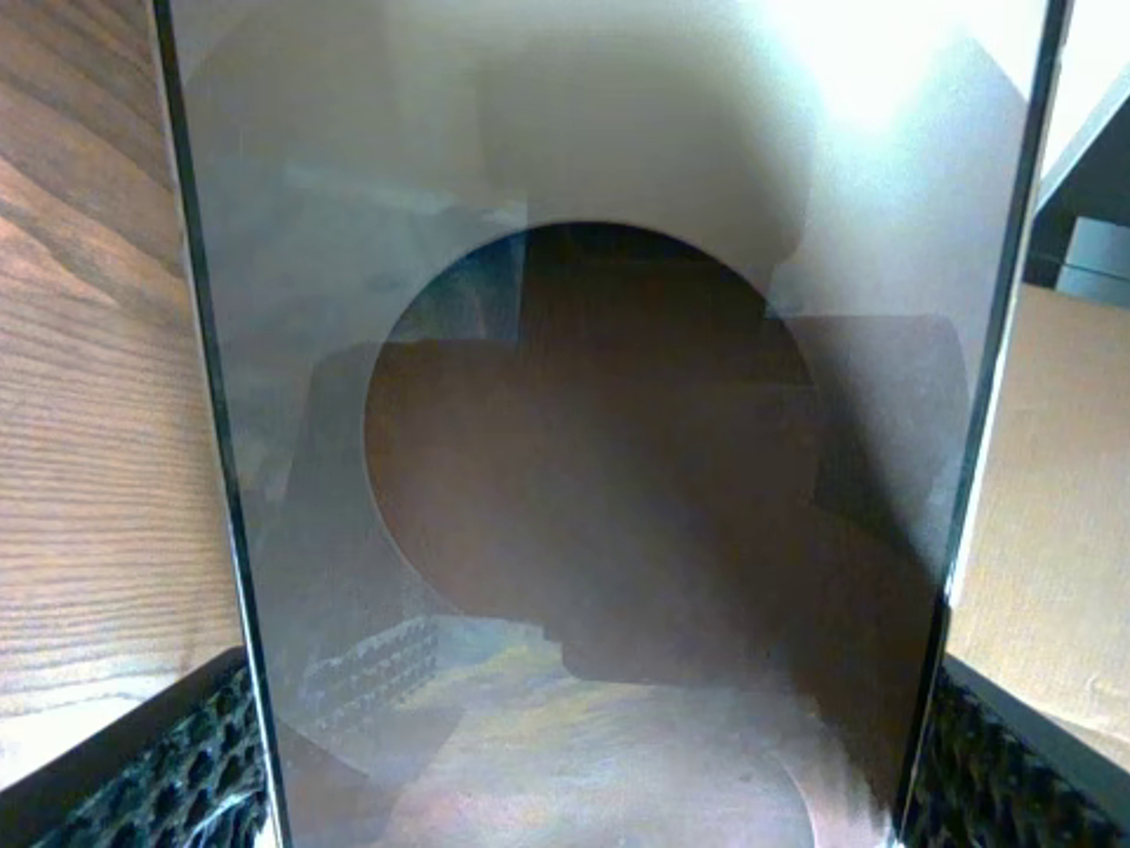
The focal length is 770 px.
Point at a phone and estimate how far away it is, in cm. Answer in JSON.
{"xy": [606, 236], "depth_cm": 7.2}
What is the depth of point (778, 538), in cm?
8.2
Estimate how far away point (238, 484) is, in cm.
7.9
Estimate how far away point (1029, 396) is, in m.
0.766
